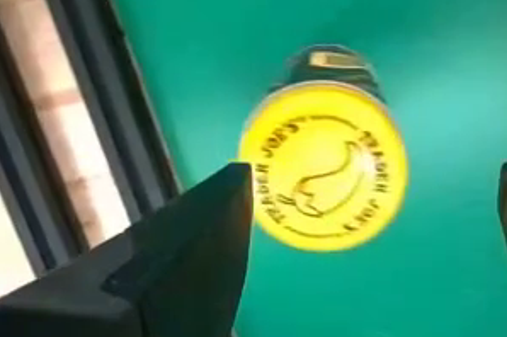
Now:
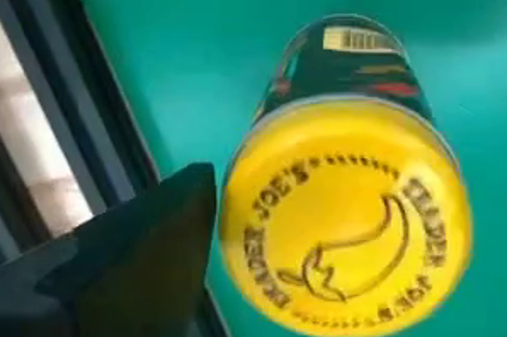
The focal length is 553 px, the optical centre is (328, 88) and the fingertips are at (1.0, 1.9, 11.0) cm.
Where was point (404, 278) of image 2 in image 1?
[361, 200]
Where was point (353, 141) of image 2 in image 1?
[328, 107]
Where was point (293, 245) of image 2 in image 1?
[287, 176]
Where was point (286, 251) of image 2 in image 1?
[283, 180]
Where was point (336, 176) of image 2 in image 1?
[315, 128]
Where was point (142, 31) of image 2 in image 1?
[168, 55]
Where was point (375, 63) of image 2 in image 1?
[347, 73]
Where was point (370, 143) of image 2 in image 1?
[339, 109]
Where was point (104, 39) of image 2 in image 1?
[139, 61]
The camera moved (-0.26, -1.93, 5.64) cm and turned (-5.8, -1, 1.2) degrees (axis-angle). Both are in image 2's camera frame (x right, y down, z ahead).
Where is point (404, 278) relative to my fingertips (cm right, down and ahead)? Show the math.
Match in image 1: (361, 200)
Lens distortion: small
Corrected for the turn = (361, 200) rotated by (5.8, 1, -1.2) degrees = (372, 142)
Shift in y = 142 - 278 = -136 px
Pixels from centre = 142 - 88 = 54 px
Depth = (focal length * move down - pixels from centre * move ahead) / shift = (553 * (-1.93) - 54 * 5.64) / (-136) = (-1067.29 - 304.56) / (-136) = -1371.85 / (-136) = 10.1 cm
Right of the camera = (x - centre x) * depth / focal length = (404 - 328) * 10.1 / 553 = 1.4 cm
Down from the camera = (y - centre y) * depth / focal length = (278 - 88) * 10.1 / 553 = 3.5 cm
From the fingertips = (right, down, depth) - fingertips = (1.4, 3.5, 10.1) - (1.0, 1.9, 11.0) = (0.4, 1.6, -0.9) cm
Between the fingers? maybe
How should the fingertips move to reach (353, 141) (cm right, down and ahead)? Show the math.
Match in image 1: (328, 107)
Lens distortion: small
Corrected for the turn = (328, 107) rotated by (5.8, 1, -1.2) degrees = (337, 51)
Shift in y = 51 - 141 = -90 px
Pixels from centre = 51 - 88 = -37 px
Depth = (focal length * move down - pixels from centre * move ahead) / shift = (553 * (-1.93) - (-37) * 5.64) / (-90) = (-1067.29 - (-208.68)) / (-90) = -858.61 / (-90) = 9.5 cm
Right of the camera = (x - centre x) * depth / focal length = (353 - 328) * 9.5 / 553 = 0.4 cm
Down from the camera = (y - centre y) * depth / focal length = (141 - 88) * 9.5 / 553 = 0.9 cm
From the fingertips = (right, down, depth) - fingertips = (0.4, 0.9, 9.5) - (1.0, 1.9, 11.0) = (-0.6, -1.0, -1.5) cm
Between the fingers? maybe
